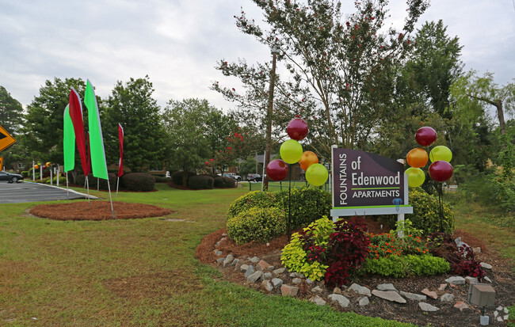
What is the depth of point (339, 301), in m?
3.63
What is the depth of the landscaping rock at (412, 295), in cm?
371.5
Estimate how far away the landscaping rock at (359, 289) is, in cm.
383.0
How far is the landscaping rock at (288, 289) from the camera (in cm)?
388.9
